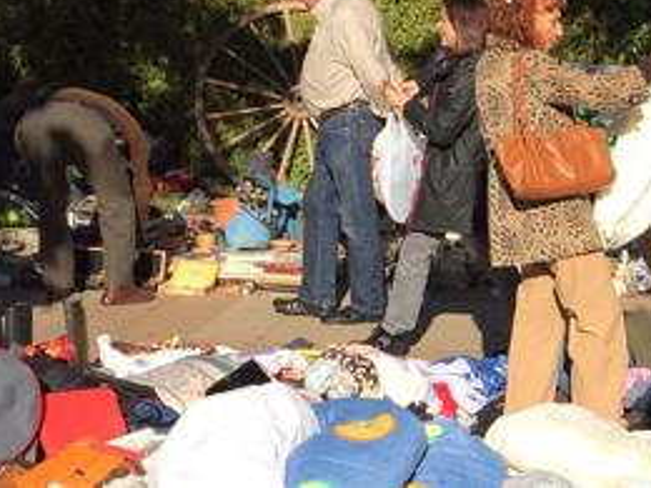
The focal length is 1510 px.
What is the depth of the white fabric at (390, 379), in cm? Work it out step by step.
Opposite edges: (350, 347), (430, 401)
Physical span ≈ 37.5 cm
Apparent span = √((430 - 350)² + (401 - 347)²) = 97 px
Distance = focal length · physical span / apparent span = 1510 · 37.5 / 97 = 583.8 cm
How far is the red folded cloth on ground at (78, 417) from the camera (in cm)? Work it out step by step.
Opposite edges: (38, 438), (124, 414)
Physical span ≈ 29.9 cm
Apparent span = √((124 - 38)² + (438 - 414)²) = 89 px
Distance = focal length · physical span / apparent span = 1510 · 29.9 / 89 = 507.3 cm
